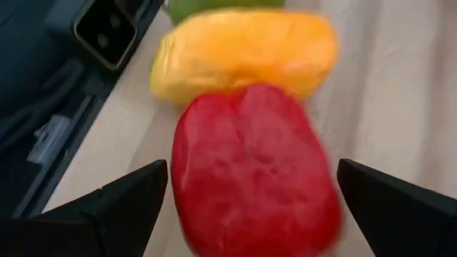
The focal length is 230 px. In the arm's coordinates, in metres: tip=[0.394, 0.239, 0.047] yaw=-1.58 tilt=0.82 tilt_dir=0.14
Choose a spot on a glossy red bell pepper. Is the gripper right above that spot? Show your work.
Glossy red bell pepper: at (249, 168)
Going straight down, the gripper lands at: (251, 168)
Gap right in the picture ≈ 0.000 m
Gap up in the picture ≈ -0.005 m
Picture right, in the arm's axes = (cos(yaw), sin(yaw)) = (cos(-1.58), sin(-1.58)) = (-0.009, -1.000)
Picture up, in the arm's axes = (-sin(yaw), cos(yaw)) = (1.000, -0.009)
Move = gap right × picture right + gap up × picture up = 0.000 × (-0.009, -1.000) + (-0.005) × (1.000, -0.009) = (-0.005, 0.000) m
Goal = tip + move = (0.394, 0.239) + (-0.005, 0.000) = (0.389, 0.239) m
Length of the move = √((-0.005)² + 0.000²) = 0.005 m
Lined up (within 0.02 m)? 0.005 < 0.02, so yes
